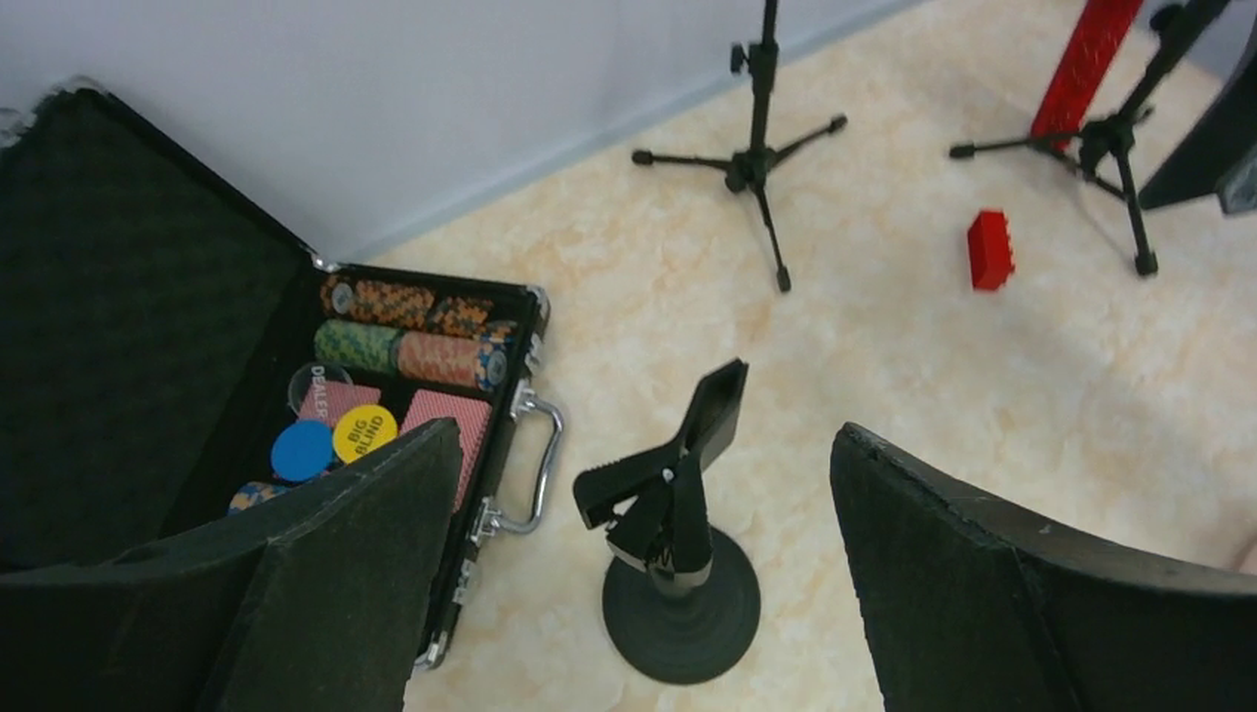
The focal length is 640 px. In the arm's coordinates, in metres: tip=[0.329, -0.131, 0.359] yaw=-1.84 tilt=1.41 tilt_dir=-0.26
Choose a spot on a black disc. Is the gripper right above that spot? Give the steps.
Black disc: pixel (682, 638)
Going straight down, the gripper lands at: (662, 533)
Gap right in the image ≈ -0.003 m
Gap up in the image ≈ -0.003 m
Image right, in the arm's axes = (cos(yaw), sin(yaw)) = (cos(-1.84), sin(-1.84)) = (-0.266, -0.964)
Image up, in the arm's axes = (-sin(yaw), cos(yaw)) = (0.964, -0.266)
Move = gap right × image right + gap up × image up = -0.003 × (-0.266, -0.964) + (-0.003) × (0.964, -0.266) = (-0.002, 0.004) m
Target = tip + move = (0.329, -0.131) + (-0.002, 0.004) = (0.327, -0.127) m
Distance to move = √((-0.002)² + 0.004²) = 0.004 m
Lined up (within 0.02 m)? 0.004 < 0.02, so yes
